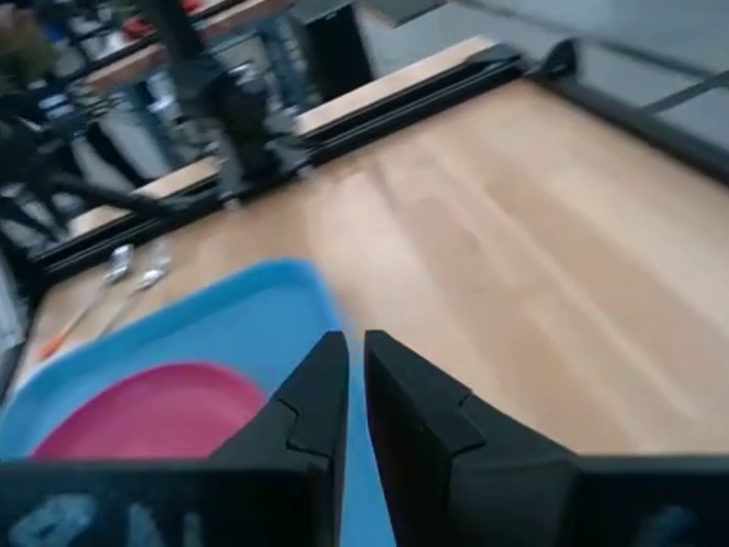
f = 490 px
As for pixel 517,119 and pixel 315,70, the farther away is pixel 315,70.
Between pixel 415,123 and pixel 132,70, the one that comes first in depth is pixel 415,123.
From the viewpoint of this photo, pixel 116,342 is 19.2 inches away.
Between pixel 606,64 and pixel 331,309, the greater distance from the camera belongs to pixel 606,64.
